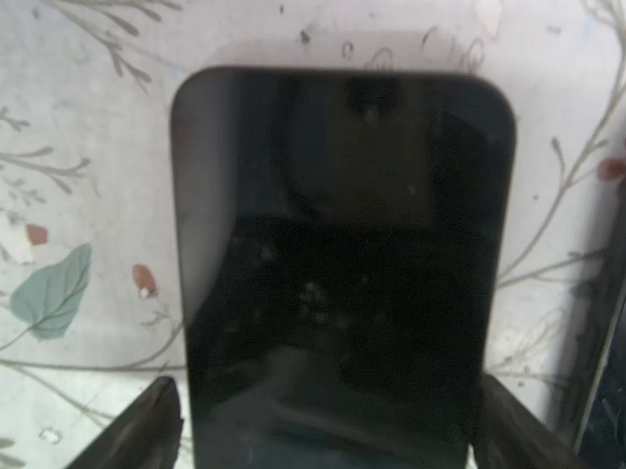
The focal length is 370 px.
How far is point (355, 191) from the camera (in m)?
0.08
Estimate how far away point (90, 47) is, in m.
0.08
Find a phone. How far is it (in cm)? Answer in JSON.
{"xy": [338, 319], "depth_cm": 8.5}
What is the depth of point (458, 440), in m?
0.09
